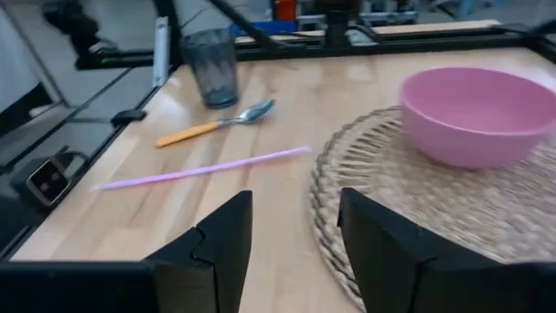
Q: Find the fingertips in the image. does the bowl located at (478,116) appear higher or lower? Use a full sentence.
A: The bowl located at (478,116) is higher in the image.
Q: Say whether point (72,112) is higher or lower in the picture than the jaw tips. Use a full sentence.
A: In the picture, point (72,112) appears higher than the jaw tips.
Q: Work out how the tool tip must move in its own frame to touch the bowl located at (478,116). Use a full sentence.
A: Move 10.2 inches to the right, 1.4 inches down and 10.5 inches forward.
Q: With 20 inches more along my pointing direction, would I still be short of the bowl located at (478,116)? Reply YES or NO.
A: NO
